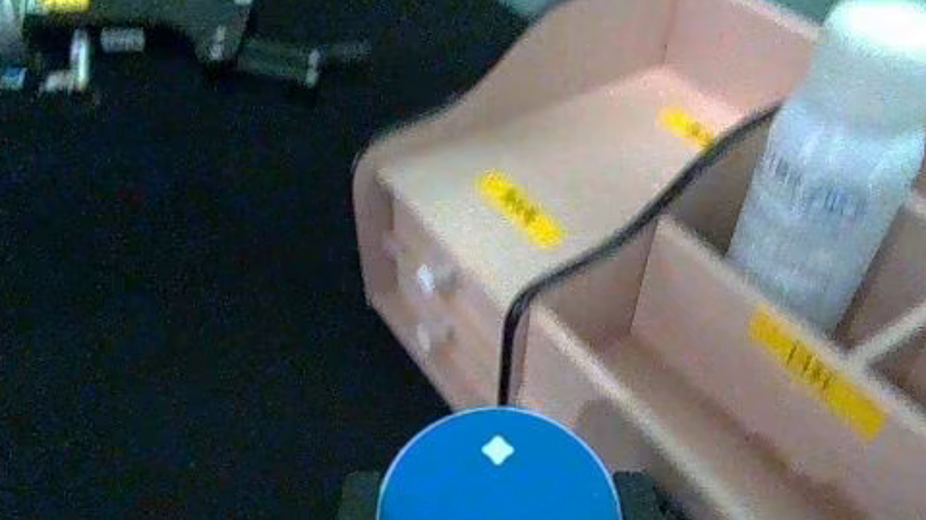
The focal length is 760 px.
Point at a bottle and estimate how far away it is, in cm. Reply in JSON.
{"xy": [845, 144], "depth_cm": 21.6}
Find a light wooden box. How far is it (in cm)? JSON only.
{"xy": [867, 459], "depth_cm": 23.1}
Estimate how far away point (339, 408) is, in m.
0.343
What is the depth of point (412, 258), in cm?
34.3
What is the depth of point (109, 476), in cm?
31.6
